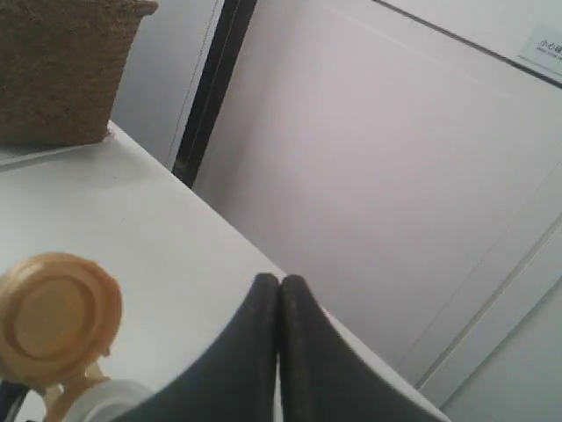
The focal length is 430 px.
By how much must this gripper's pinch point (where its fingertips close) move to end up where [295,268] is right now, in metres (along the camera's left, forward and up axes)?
(-0.042, 1.028, -0.170)

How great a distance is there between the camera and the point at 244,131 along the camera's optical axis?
119.3 cm

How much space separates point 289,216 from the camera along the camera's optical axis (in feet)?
3.735

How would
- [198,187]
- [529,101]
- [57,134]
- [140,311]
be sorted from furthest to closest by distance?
[198,187], [529,101], [57,134], [140,311]

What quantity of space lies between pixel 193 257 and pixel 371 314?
605 millimetres

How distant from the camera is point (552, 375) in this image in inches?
32.44

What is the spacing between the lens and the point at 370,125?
97.5 centimetres

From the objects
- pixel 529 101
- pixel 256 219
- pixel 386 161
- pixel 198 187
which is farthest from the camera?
pixel 198 187

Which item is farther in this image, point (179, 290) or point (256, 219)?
point (256, 219)

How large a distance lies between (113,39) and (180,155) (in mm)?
683

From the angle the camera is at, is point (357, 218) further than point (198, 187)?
No

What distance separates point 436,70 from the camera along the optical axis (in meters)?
0.877

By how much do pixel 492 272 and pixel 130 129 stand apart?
102.0 cm

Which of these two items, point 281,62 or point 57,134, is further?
point 281,62

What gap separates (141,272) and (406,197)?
0.625 metres

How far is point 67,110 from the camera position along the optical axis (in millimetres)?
605

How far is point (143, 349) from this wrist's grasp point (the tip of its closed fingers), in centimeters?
35.3

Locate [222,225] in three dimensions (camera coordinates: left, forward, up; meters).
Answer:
(0.087, 0.656, -0.050)

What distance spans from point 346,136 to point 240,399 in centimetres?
97.7

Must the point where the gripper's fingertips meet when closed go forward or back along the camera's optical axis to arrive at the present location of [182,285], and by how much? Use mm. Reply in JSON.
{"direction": "forward", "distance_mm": 398}

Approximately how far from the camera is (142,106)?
1.239 meters

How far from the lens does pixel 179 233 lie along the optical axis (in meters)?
0.599

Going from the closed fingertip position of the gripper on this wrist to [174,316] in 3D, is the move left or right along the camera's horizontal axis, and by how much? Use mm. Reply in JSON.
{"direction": "left", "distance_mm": 115}

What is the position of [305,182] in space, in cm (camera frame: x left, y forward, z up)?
(-6.4, 109.5, 2.6)

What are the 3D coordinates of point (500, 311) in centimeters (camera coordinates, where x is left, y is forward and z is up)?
(-43.8, 86.5, -23.5)

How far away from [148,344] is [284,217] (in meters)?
0.736

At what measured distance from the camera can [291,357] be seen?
3.15 inches
